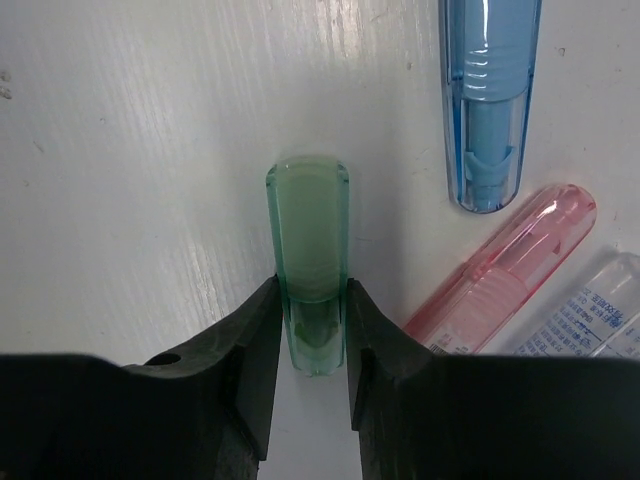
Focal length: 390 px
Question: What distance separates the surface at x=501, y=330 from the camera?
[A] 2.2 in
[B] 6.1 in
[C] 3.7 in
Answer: B

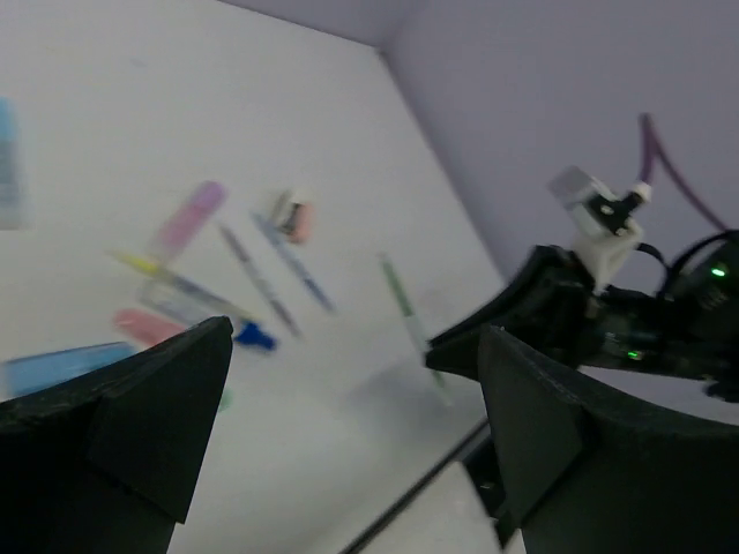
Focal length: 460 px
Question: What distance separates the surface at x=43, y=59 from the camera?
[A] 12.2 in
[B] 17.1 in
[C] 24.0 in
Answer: B

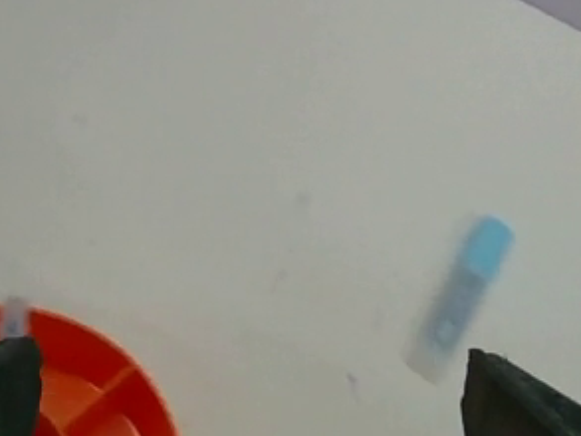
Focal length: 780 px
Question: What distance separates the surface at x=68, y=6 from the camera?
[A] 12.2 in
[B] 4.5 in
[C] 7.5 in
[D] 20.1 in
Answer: D

